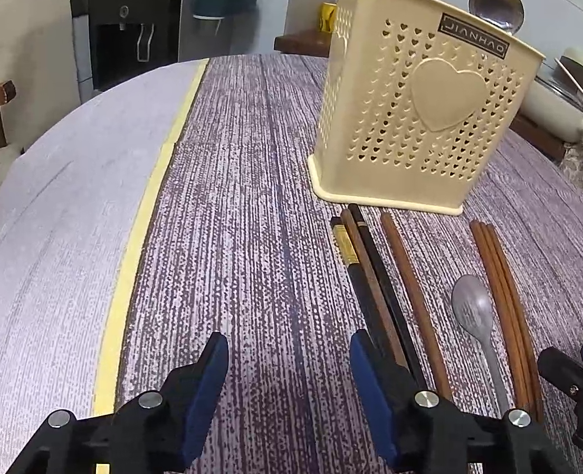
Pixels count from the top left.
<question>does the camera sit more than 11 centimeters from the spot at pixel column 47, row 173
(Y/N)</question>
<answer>Y.</answer>
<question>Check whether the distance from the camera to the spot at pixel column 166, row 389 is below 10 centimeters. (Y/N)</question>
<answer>Y.</answer>
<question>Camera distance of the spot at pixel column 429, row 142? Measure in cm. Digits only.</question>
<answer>20.2</answer>
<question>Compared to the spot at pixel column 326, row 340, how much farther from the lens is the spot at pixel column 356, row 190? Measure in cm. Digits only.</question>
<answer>7.8</answer>
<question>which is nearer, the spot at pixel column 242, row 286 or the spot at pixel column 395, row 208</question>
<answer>spot at pixel column 242, row 286</answer>
